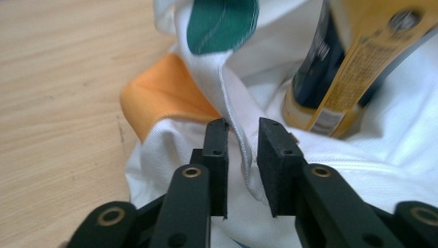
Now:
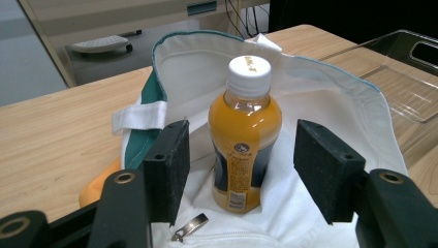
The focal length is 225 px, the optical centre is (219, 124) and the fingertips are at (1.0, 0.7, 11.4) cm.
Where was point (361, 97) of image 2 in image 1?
out of view
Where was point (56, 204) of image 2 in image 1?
[88, 112]
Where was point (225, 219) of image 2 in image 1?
[326, 143]
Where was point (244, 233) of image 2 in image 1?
[360, 161]
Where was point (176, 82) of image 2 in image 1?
out of view
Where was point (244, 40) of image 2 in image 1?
out of view
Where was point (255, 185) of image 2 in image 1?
[361, 102]
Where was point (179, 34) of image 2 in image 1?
out of view
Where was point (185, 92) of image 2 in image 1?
out of view
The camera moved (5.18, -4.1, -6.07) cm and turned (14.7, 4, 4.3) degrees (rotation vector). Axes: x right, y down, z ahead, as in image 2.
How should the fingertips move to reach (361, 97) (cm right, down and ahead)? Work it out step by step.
Same point in image 1: out of view, so can't triangulate
Estimated depth: about 22.6 cm
Right of the camera = (x - centre x) * depth / focal length = (361 - 219) * 22.6 / 225 = 14.3 cm
Down from the camera = (y - centre y) * depth / focal length = (97 - 124) * 22.6 / 225 = -2.7 cm
Offset = (right, down, depth) - fingertips = (14.3, -2.7, 22.6) - (1.0, 0.7, 11.4) = (13.3, -3.4, 11.2) cm
Between the fingers? no
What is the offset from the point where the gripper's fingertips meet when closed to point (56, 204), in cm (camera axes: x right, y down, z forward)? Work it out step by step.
Same point in image 1: (88, 112)
Lens distortion: small
Corrected for the turn = (88, 112) rotated by (-14.7, -4, -4.3) degrees = (64, 182)
Shift in y = 182 - 204 = -22 px
Pixels from centre = 182 - 124 = 58 px
Depth = (focal length * move down - pixels from centre * move ahead) / shift = (225 * (-4.1) - 58 * (-6.07)) / (-22) = (-922.5 - (-352.06)) / (-22) = -570.44 / (-22) = 25.9 cm
Right of the camera: about -19.0 cm
Down from the camera: about 9.3 cm
Offset = (right, down, depth) - fingertips = (-19.0, 9.3, 25.9) - (1.0, 0.7, 11.4) = (-20.0, 8.6, 14.5) cm
Between the fingers? no
